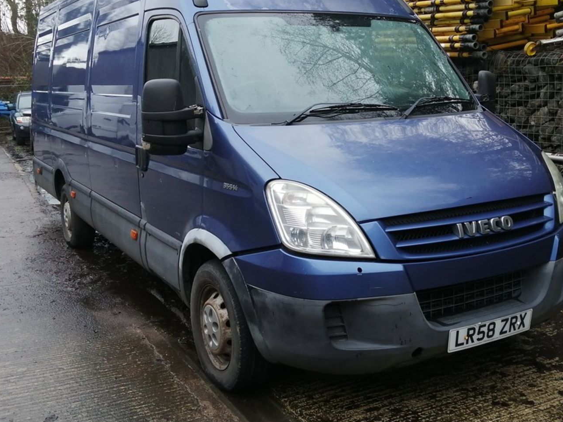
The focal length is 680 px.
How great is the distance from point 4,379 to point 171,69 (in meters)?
2.24

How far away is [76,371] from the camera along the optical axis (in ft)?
14.7

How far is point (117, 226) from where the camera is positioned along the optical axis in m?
5.71

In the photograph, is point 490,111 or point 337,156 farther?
point 490,111

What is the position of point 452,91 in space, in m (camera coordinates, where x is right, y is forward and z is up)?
(1.16, 4.52, 0.81)

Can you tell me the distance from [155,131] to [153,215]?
1.12 m

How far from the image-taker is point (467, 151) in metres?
3.74

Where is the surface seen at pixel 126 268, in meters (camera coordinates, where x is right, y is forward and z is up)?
(-1.56, 6.92, -0.57)

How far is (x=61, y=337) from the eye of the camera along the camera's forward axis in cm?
511

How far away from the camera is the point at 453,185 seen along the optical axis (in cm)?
344

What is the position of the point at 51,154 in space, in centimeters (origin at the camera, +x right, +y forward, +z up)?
(-268, 798, 67)

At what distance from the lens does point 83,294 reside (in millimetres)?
6143

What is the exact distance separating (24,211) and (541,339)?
7919 millimetres

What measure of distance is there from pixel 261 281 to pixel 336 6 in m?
2.17

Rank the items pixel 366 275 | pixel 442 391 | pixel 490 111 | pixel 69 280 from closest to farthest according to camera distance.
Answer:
1. pixel 366 275
2. pixel 442 391
3. pixel 490 111
4. pixel 69 280

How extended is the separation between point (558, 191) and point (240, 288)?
1.89 m

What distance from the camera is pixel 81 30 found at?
6637 millimetres

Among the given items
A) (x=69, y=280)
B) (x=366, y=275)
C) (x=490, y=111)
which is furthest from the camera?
(x=69, y=280)

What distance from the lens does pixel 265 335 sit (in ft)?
11.4

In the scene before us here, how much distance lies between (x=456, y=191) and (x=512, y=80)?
174 inches

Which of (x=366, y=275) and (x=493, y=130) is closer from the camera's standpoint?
(x=366, y=275)

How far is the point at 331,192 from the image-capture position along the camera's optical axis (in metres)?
3.30

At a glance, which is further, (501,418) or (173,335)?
(173,335)
